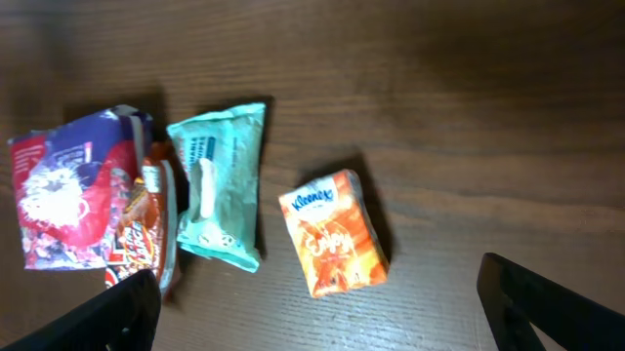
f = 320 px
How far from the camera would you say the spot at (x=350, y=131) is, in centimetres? 23.0cm
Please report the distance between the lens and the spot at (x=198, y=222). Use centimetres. 22.1cm
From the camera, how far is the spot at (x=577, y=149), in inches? 7.2in
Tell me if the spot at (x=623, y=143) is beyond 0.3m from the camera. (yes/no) No
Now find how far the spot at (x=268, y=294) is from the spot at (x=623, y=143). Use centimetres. 24.9cm
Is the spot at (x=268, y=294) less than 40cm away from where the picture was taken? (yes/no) Yes
